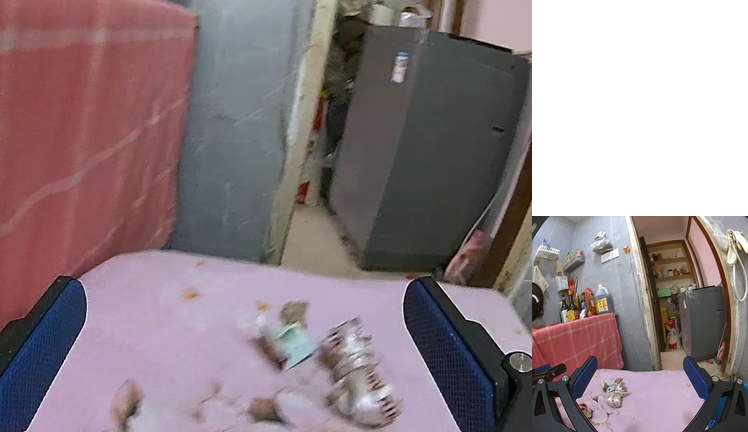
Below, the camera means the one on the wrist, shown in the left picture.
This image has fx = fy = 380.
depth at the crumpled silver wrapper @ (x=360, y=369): 24 cm
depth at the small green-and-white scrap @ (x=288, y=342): 29 cm
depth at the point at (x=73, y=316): 10 cm
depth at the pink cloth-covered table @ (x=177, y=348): 25 cm
